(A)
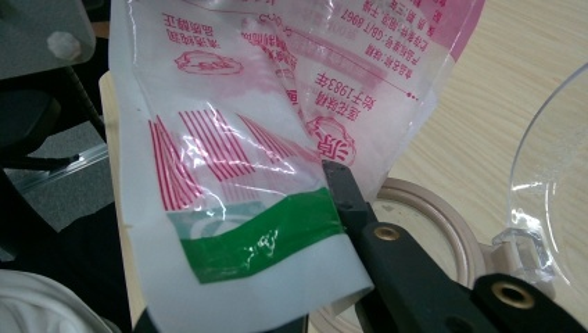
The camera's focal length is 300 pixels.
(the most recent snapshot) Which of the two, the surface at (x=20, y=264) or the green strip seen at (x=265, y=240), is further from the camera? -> That's the surface at (x=20, y=264).
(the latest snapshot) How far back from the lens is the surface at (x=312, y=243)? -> The surface at (x=312, y=243) sits about 6.9 centimeters away.
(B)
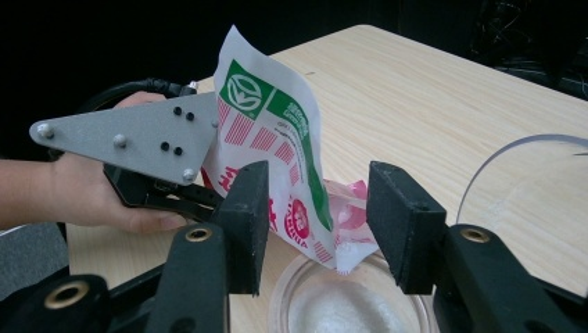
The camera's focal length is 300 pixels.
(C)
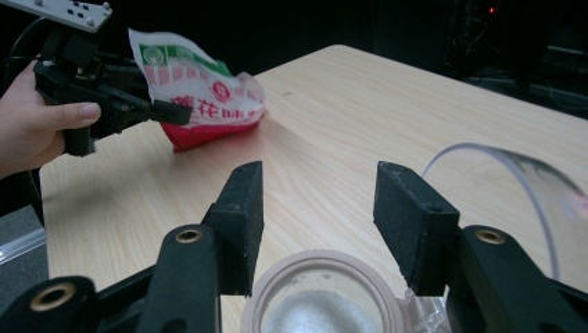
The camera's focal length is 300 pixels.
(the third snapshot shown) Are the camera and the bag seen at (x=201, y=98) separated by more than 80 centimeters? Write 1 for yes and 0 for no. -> 0
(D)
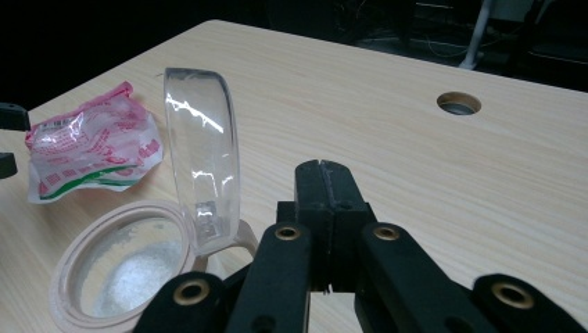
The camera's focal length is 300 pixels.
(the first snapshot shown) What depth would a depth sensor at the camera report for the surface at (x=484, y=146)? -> I'd estimate 25.7 centimeters.
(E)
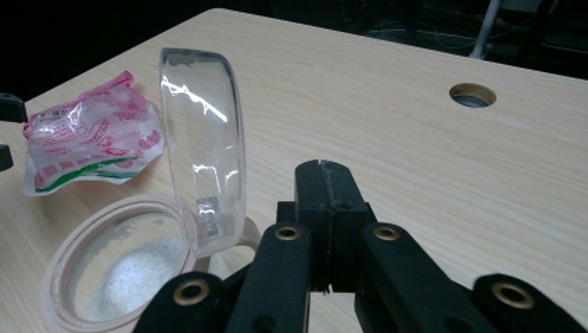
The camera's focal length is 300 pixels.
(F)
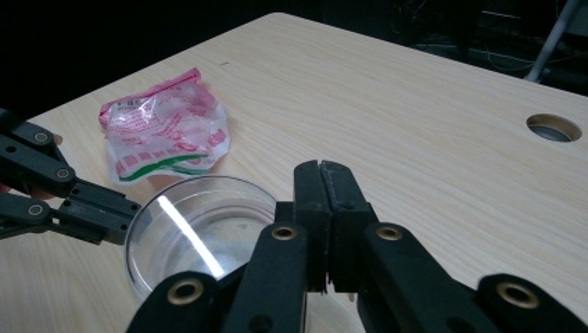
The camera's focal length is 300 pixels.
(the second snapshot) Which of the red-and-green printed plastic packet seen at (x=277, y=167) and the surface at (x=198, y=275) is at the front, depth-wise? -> The surface at (x=198, y=275) is nearer the lens.
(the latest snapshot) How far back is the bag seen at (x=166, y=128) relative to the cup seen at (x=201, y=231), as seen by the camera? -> The bag seen at (x=166, y=128) is 18.0 centimeters farther back.
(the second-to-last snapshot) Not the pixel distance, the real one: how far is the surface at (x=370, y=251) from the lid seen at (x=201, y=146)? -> Around 6.2 centimeters, point to point.
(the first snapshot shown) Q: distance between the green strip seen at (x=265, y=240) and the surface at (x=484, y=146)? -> That's roughly 25.7 centimeters.
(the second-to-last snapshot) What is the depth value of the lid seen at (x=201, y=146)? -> Around 9.7 centimeters.
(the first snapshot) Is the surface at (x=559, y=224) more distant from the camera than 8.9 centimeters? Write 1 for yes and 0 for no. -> 1
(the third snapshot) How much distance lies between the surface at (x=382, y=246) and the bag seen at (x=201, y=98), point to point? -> Roughly 24.5 centimeters in a straight line.
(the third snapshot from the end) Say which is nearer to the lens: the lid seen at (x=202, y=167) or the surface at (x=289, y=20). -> Looks like the lid seen at (x=202, y=167).
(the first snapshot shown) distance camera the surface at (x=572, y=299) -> It's 18.3 centimeters away.
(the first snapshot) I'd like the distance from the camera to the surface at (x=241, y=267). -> Estimated at 6.3 centimeters.
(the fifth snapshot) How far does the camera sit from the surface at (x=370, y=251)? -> Roughly 6.6 centimeters.
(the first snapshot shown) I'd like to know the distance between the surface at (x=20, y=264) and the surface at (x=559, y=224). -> 54.5 centimeters
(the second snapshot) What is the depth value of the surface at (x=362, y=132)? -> It's 37.7 centimeters away.
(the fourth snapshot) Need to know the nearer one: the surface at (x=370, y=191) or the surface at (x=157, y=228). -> Going with the surface at (x=157, y=228).
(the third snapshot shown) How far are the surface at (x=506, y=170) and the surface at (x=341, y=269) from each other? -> Roughly 27.2 centimeters.
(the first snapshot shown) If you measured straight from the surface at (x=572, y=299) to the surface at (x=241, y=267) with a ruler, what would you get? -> 22.5 centimeters or so.
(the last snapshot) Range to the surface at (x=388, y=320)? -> That's 6.2 centimeters.
